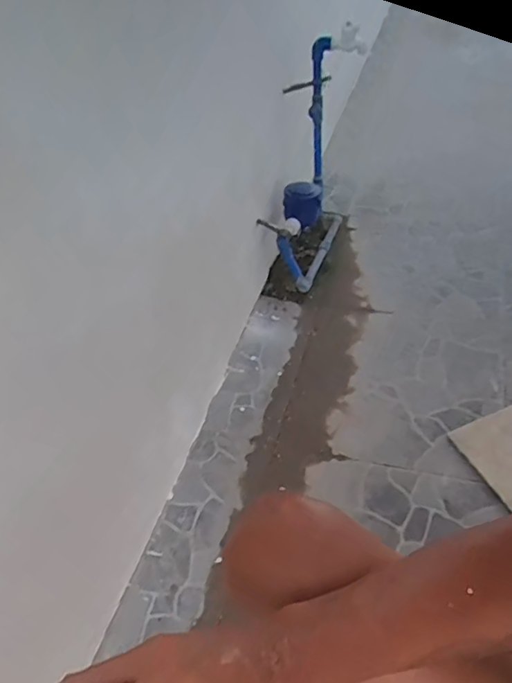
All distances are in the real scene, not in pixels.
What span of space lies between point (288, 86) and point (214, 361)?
58.3 cm

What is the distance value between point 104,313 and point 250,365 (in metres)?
0.352

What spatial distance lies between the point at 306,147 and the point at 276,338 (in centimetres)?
42.0

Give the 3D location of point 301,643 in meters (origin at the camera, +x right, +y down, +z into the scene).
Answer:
(0.024, 0.160, 0.276)

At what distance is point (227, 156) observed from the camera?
109.5 cm

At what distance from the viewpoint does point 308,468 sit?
90.1cm

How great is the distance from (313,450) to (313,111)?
0.691 meters

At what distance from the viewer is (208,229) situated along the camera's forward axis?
1.166m

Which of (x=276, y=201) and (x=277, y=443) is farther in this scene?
(x=276, y=201)

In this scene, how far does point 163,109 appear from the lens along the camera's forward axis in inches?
43.62

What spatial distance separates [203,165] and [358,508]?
2.495 ft

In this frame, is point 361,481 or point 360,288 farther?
point 360,288

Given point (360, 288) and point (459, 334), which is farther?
point (360, 288)

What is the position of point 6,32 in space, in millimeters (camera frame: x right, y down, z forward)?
(-516, -637, 1072)

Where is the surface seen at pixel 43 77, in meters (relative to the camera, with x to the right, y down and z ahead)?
(-0.459, -0.570, 1.120)

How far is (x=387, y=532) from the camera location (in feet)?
2.692

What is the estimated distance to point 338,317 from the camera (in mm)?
1169

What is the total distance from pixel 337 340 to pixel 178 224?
446 mm

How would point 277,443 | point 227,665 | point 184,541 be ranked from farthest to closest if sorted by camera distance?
point 277,443
point 184,541
point 227,665

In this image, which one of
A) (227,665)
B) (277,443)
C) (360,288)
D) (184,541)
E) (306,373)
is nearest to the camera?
(227,665)

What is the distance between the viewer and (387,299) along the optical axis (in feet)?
4.081

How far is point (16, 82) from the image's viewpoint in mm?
1123

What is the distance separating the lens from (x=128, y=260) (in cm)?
126.5
